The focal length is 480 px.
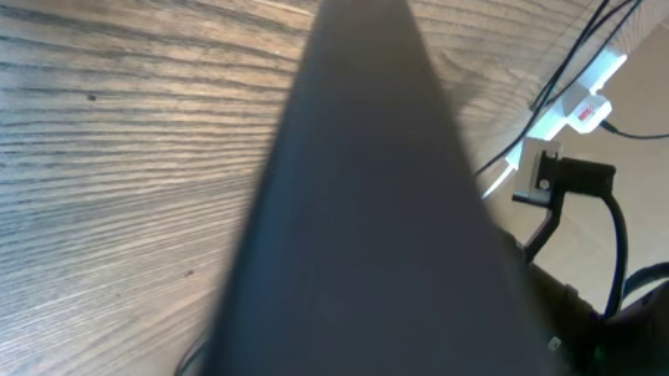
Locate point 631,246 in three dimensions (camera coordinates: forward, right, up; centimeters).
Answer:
(95.2, 58.3, -11.5)

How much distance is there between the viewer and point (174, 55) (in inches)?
4.71

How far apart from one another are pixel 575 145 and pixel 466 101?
0.745 metres

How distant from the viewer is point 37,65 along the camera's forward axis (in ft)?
0.314

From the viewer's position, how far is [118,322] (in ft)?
0.708

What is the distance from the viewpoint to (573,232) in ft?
3.303

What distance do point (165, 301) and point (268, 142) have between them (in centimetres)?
10.4

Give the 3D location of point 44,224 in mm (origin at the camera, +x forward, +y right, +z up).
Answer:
(134, -82, -10)

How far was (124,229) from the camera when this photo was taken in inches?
6.47

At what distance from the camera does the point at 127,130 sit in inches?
5.06

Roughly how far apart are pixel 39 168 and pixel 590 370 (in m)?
0.274

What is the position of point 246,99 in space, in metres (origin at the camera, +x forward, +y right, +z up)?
(0.156, -0.029, 0.029)

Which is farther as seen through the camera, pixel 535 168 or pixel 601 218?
pixel 601 218

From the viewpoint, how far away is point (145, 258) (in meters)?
0.190

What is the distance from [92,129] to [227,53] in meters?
0.041

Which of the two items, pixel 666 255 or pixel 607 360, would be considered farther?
pixel 666 255

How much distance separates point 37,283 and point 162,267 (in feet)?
0.187

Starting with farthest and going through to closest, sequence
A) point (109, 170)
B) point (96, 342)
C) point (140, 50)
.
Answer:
point (96, 342), point (109, 170), point (140, 50)

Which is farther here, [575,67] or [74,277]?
[575,67]

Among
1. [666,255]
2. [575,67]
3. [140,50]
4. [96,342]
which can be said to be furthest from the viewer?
[666,255]

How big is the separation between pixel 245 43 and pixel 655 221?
3.343ft

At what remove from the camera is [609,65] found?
23.94 inches

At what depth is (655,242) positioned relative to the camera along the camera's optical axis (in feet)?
3.046
